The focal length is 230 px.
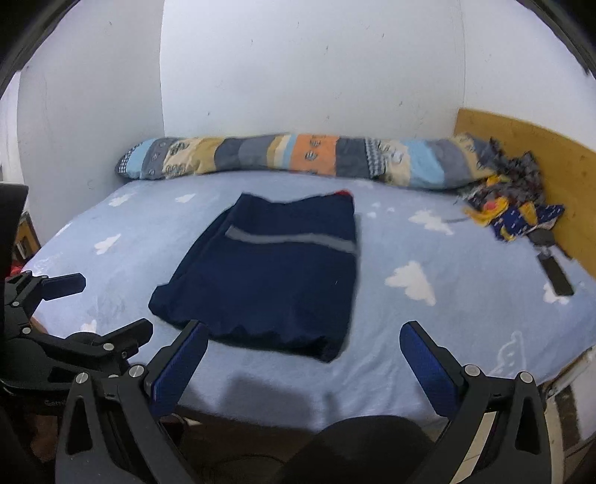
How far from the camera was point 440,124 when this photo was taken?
1069 mm

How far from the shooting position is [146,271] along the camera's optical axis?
0.360 m

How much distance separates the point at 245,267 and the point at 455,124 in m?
1.533

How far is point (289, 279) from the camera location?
0.327 meters

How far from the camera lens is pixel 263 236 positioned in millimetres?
397

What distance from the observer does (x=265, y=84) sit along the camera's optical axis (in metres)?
1.038

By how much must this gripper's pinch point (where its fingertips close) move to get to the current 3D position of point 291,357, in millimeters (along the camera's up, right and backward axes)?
(-82, -12, -121)

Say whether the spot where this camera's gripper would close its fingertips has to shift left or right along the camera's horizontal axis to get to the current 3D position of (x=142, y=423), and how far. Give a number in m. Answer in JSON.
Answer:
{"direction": "left", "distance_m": 0.046}

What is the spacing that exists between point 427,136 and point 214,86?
4.374 ft

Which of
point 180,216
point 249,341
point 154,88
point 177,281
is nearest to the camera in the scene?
point 249,341

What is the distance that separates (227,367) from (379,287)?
0.804 ft

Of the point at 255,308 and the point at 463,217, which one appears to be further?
the point at 463,217

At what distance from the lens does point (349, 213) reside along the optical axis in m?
0.450

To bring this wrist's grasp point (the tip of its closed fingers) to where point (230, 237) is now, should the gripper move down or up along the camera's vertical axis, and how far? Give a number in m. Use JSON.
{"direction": "up", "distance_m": 0.068}

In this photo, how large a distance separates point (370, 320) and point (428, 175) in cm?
65.8

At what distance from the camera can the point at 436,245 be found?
16.87 inches

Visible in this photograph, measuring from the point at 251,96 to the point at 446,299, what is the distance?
4.473 ft

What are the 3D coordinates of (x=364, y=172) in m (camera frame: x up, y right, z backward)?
(0.294, 0.225, -0.756)

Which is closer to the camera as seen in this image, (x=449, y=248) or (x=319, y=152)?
(x=449, y=248)

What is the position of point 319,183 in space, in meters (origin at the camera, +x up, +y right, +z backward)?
(0.241, 0.061, -0.741)

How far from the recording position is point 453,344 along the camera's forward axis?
23.6 centimetres

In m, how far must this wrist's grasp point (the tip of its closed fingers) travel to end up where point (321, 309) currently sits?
0.159

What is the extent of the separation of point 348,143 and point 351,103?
55.2 centimetres

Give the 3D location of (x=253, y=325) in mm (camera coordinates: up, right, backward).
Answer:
(-84, -58, -265)

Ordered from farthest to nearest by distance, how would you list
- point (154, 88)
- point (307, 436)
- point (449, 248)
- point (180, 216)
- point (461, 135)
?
1. point (154, 88)
2. point (461, 135)
3. point (180, 216)
4. point (449, 248)
5. point (307, 436)

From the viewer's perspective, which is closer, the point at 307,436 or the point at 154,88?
the point at 307,436

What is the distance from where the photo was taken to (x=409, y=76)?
36.33 inches
